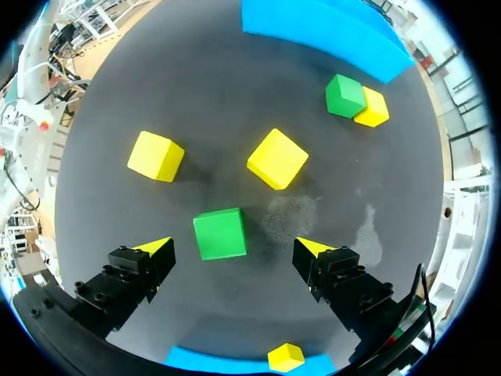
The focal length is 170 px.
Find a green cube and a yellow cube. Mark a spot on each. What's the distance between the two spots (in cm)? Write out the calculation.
Green cube: pixel (220, 234), depth: about 9.3 cm
Yellow cube: pixel (277, 160), depth: about 10.1 cm
Difference in the image plane: about 5.6 cm
Depth difference = 10.1 - 9.3 = 0.8 cm
Distance = sqrt(difference in the image plane^2 + depth difference^2) = sqrt(5.6^2 + 0.8^2) = 5.7 cm
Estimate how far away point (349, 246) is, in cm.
11.9
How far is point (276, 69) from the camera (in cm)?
13.6
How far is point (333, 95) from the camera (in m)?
0.119
